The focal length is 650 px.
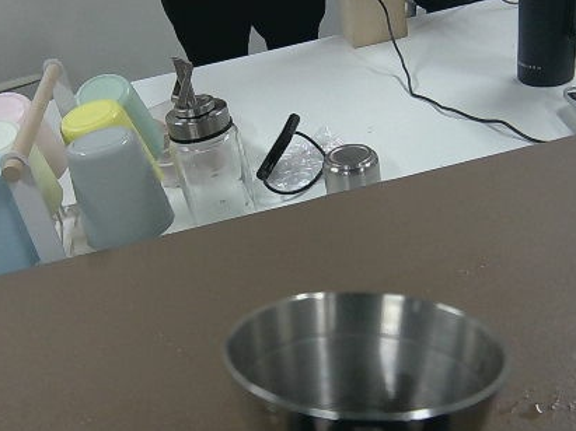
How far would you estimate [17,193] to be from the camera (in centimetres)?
48.3

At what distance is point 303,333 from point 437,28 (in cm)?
96.8

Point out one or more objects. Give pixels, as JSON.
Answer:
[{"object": "steel cup", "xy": [366, 409]}]

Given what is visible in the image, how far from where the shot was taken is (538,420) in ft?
0.977

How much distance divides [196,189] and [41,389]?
20.8cm

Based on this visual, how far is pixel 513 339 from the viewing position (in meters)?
0.342

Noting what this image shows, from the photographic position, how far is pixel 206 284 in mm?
427

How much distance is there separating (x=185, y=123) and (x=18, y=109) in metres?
0.200

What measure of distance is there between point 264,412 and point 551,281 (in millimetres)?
263

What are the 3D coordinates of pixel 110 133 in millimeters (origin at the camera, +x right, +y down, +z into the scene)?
(-140, -65, 516)

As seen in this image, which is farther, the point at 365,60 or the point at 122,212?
the point at 365,60

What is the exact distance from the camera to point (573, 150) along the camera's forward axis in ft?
1.593

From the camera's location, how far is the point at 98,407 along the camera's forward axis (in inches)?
13.90

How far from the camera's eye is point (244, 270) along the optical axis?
0.433 meters

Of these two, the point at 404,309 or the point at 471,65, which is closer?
the point at 404,309

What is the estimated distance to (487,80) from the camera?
2.861 feet

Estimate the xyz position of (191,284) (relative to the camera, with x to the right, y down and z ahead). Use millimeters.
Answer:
(-64, 46, 430)

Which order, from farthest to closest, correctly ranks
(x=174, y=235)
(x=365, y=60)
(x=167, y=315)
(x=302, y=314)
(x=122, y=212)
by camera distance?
(x=365, y=60) > (x=122, y=212) > (x=174, y=235) > (x=167, y=315) > (x=302, y=314)
